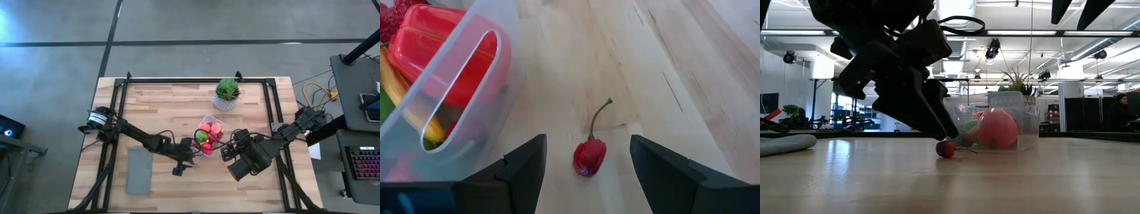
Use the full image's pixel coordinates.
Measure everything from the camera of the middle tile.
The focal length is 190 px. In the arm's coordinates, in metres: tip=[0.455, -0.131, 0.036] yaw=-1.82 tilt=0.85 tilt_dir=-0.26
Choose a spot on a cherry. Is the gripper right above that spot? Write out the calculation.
Cherry: pixel (589, 156)
Where the gripper would land: (588, 146)
Gap right in the picture ≈ 0.001 m
Gap up in the picture ≈ -0.006 m
Picture right, in the arm's axes = (cos(yaw), sin(yaw)) = (cos(-1.82), sin(-1.82)) = (-0.247, -0.969)
Picture up, in the arm's axes = (-sin(yaw), cos(yaw)) = (0.969, -0.247)
Move = gap right * picture right + gap up * picture up = 0.001 * (-0.247, -0.969) + (-0.006) * (0.969, -0.247) = (-0.006, 0.001) m
New position = tip + move = (0.455, -0.131) + (-0.006, 0.001) = (0.449, -0.130) m
Length of the move = sqrt((-0.006)^2 + 0.001^2) = 0.006 m
Lined up (within 0.02 m)? 0.006 < 0.02, so yes
